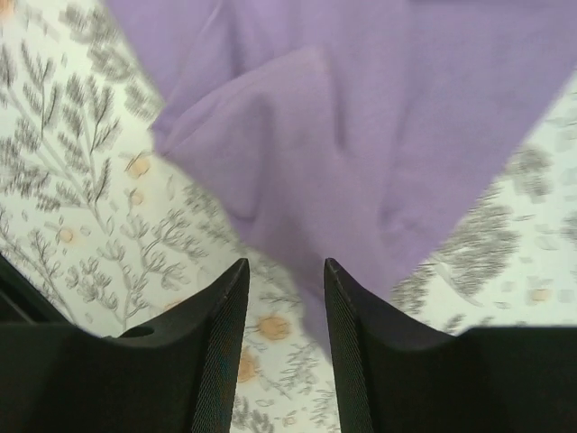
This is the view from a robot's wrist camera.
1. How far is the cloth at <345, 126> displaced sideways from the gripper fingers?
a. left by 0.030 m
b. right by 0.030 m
b
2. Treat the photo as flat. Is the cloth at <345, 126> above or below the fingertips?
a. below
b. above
b
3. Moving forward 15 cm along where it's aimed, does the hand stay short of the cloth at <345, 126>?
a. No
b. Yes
a
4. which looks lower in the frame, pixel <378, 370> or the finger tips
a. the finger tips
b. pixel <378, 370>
b
